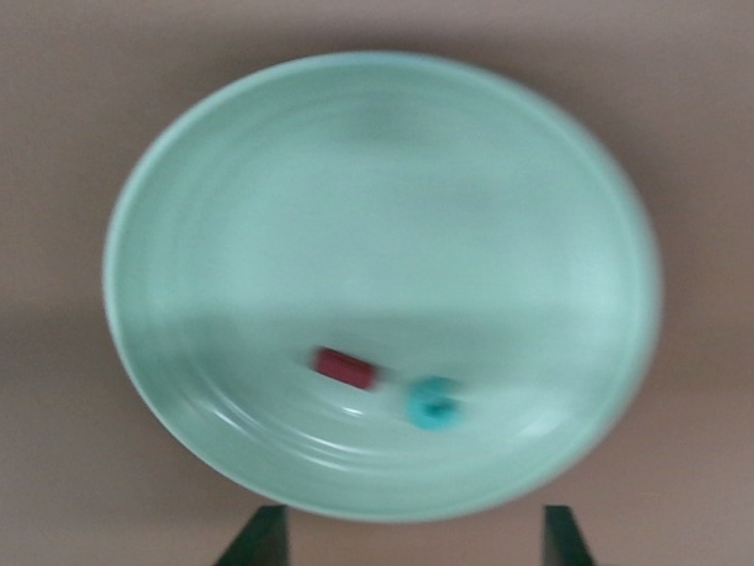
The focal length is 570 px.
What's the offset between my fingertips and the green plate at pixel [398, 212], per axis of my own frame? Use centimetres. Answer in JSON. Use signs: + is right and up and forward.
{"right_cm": -0.9, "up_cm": 9.6, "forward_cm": 5.7}

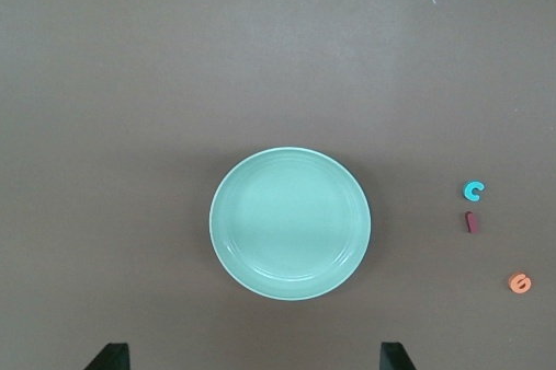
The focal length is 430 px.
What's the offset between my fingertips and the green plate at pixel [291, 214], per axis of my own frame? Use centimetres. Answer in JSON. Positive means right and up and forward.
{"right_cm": 2.0, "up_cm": 0.1, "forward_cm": 37.6}

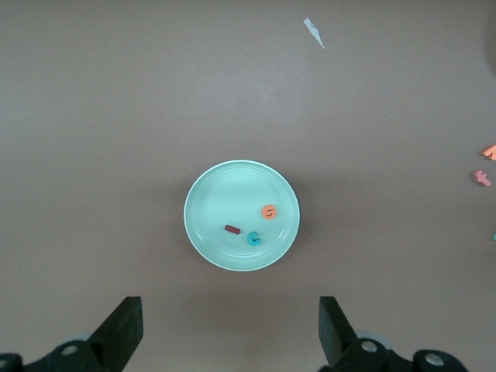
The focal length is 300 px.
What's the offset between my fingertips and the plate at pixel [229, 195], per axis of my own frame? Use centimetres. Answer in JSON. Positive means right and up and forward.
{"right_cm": -2.6, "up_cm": 1.9, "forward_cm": 36.6}

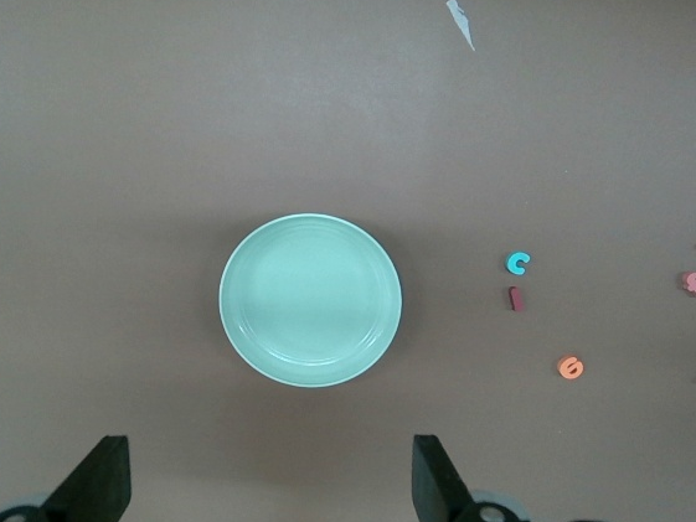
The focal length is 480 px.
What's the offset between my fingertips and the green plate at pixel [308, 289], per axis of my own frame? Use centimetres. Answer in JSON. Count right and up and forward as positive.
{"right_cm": 1.6, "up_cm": 0.1, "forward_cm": 37.6}

